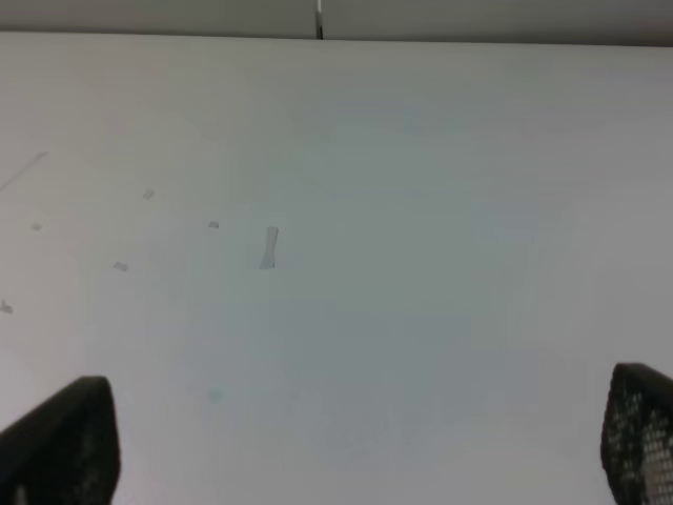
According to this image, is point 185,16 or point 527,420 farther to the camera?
point 185,16

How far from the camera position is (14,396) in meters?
0.408

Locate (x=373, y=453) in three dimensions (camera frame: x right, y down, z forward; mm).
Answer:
(21, 118, 379)

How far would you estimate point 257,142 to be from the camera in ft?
1.844

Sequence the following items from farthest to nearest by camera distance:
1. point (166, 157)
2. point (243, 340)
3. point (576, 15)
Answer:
point (576, 15) > point (166, 157) > point (243, 340)

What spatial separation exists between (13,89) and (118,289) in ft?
0.971

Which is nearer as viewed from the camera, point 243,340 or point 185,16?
point 243,340

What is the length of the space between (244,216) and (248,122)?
0.382ft

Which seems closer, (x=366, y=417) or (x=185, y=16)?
(x=366, y=417)

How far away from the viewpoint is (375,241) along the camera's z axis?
1.596 ft

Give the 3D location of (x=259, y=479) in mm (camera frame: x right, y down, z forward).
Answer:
(-46, 130, 371)

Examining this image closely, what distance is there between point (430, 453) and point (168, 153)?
0.339m

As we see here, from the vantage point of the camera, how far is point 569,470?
0.372 metres

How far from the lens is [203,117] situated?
0.590 m

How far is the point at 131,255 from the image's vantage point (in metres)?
0.472

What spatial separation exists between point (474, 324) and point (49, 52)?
51.5cm

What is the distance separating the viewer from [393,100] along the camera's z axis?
1.975 feet

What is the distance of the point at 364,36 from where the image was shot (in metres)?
0.660

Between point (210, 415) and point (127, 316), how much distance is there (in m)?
0.095

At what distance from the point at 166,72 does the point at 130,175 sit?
0.495 feet

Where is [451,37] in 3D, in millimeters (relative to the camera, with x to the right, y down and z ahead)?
(115, -219, 656)

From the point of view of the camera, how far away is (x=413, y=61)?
64.2 centimetres

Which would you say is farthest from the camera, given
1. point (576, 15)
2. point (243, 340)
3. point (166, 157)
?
point (576, 15)
